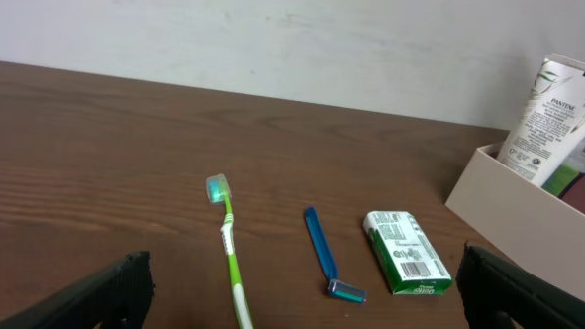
Input: To get the tube centred in the shot as soon as possible, should the camera turn left or right?
Output: right
Input: If the image were flipped top to bottom before planning, on which side, left or right, would the tube appear?
Output: right
Input: Which image half, right or left, should the arm drop a lid in so it shares a side with the small green box at pixel <412, 266>?
Output: right
